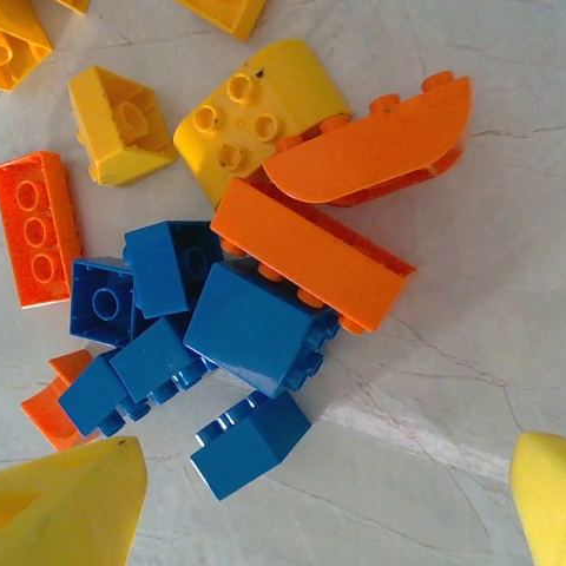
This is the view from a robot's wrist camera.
Query: Which direction, left or right, must x grow across the image so that the small blue lego located at x=257, y=433 gets a larger x than the long blue lego located at x=171, y=256?
Result: right
Query: Suppose the small blue lego located at x=257, y=433 slid a tiny bit right within the picture. Would its on-screen distance from the long blue lego located at x=171, y=256 grow?
Result: yes
